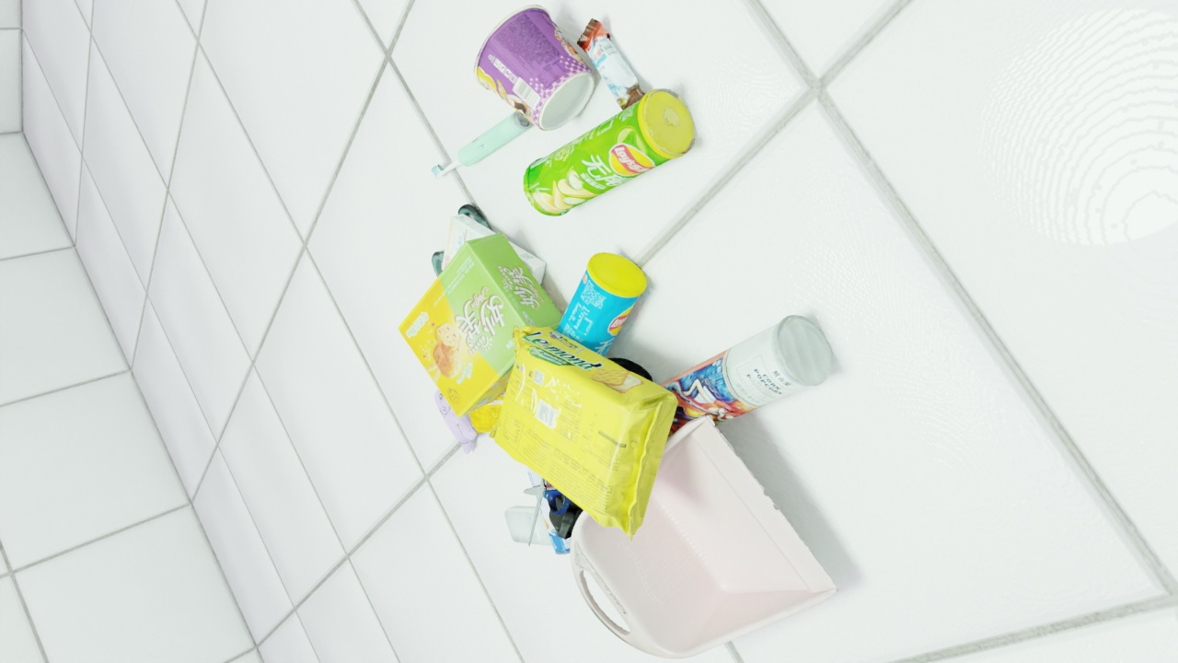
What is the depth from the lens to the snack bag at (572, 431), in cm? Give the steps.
Opposite edges: (505, 389), (658, 469)
Actual size across the line of sight ≈ 19.1 cm
Size in pixels = sqrt((658 - 505)^2 + (469 - 389)^2) = 173 px
Focal length ≈ 840 px
Depth = focal length * actual size / size in pixels = 840 * 19.1 / 173 = 92.7 cm
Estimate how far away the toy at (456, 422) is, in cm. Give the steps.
Opposite edges: (439, 392), (472, 450)
Actual size across the line of sight ≈ 10.5 cm
Size in pixels = sqrt((472 - 439)^2 + (450 - 392)^2) = 67 px
Depth = focal length * actual size / size in pixels = 840 * 10.5 / 67 = 131.6 cm
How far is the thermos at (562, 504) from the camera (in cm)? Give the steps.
Opposite edges: (639, 365), (552, 532)
Actual size across the line of sight ≈ 23.2 cm
Size in pixels = sqrt((639 - 552)^2 + (532 - 365)^2) = 188 px
Depth = focal length * actual size / size in pixels = 840 * 23.2 / 188 = 103.7 cm
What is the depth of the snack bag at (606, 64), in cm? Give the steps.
Opposite edges: (585, 26), (636, 101)
Actual size across the line of sight ≈ 9.7 cm
Size in pixels = sqrt((636 - 585)^2 + (101 - 26)^2) = 91 px
Depth = focal length * actual size / size in pixels = 840 * 9.7 / 91 = 89.5 cm
